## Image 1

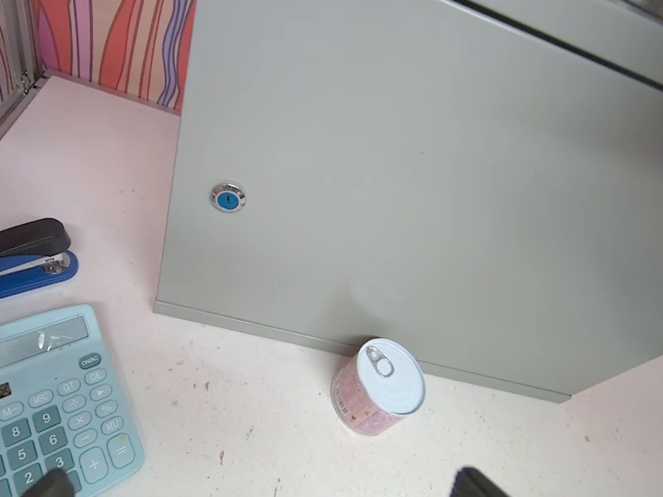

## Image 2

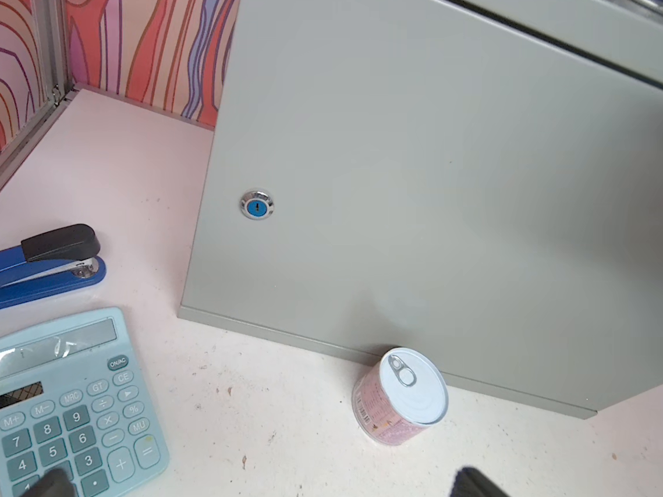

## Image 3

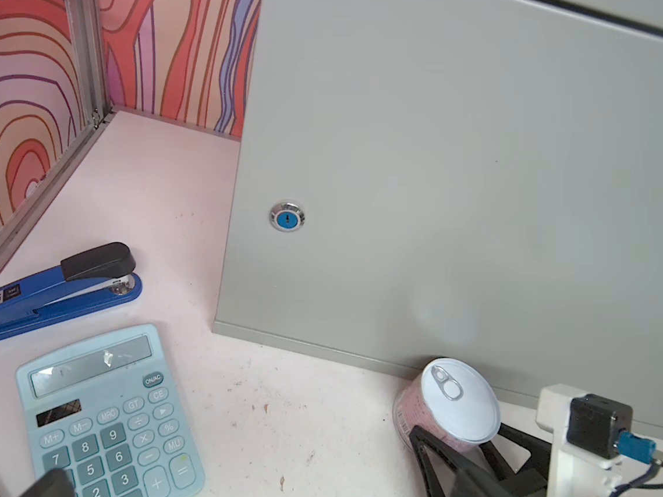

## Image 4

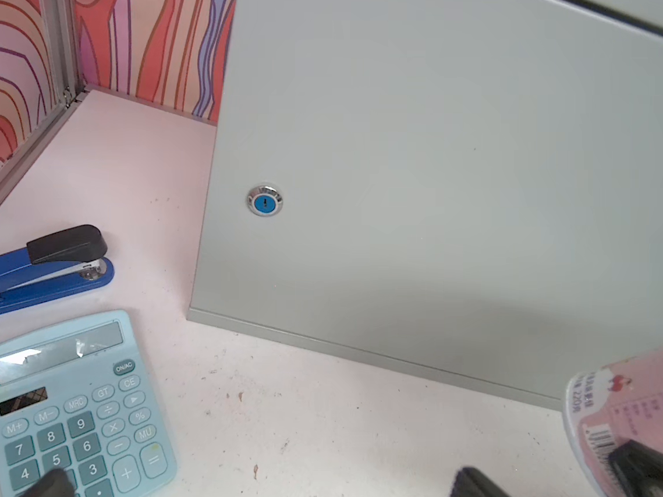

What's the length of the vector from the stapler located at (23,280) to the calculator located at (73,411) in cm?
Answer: 12.8 centimeters
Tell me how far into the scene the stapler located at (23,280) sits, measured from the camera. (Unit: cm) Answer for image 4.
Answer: 31.2 centimeters
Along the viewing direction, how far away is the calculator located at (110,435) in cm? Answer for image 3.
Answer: 28.6 centimeters
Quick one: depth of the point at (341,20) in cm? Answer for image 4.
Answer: 20.7 centimeters
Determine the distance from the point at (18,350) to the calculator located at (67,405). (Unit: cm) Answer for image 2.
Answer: 5.9 centimeters
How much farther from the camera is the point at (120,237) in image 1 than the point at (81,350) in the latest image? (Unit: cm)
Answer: 12.6 centimeters
